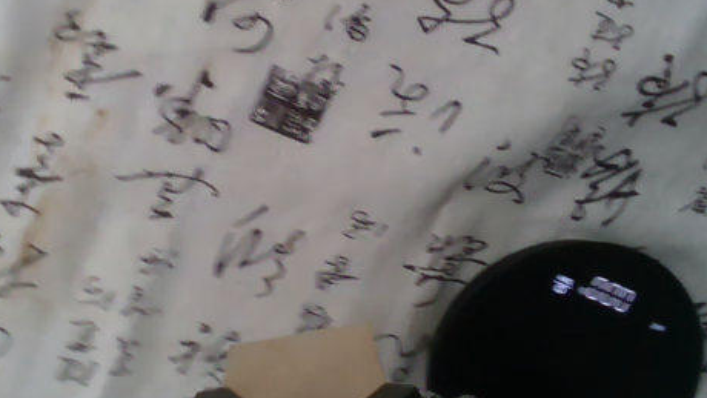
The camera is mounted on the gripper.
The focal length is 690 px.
Q1. Depth to the surface at 206,225, please. Use cm. Roughly is fine. Leave out the unit.
A1. 33

Q2. distance from camera to the surface at 371,97 (cm)? Roughly is fine. Leave out the unit.
A2. 33

Q3. Figure out the depth difference between the surface at 660,257 and the closer surface at 8,9
Use cm. Roughly is fine. Leave out the unit.
A3. 8

